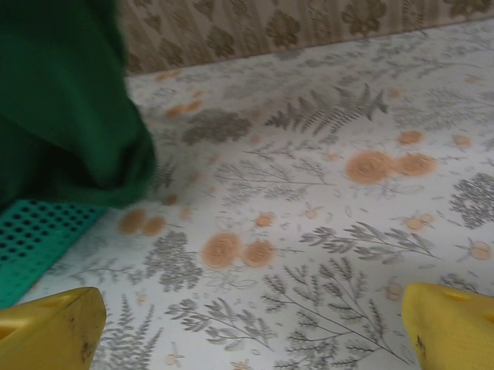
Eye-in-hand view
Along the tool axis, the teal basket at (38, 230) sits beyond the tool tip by 231 mm.
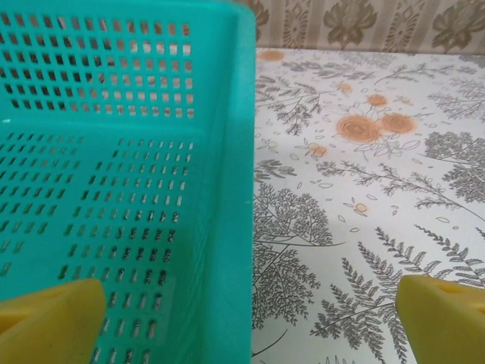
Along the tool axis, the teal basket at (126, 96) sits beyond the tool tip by 200 mm.
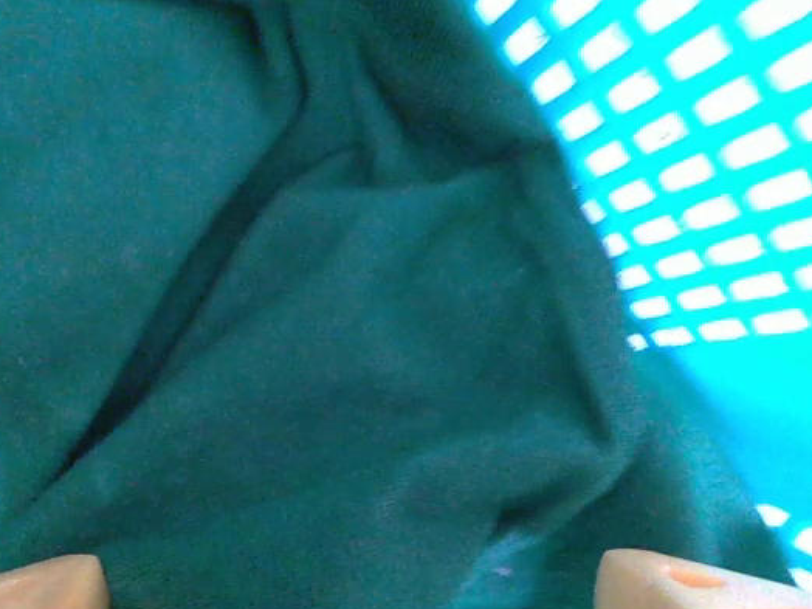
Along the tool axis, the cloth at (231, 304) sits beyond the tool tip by 34 mm.
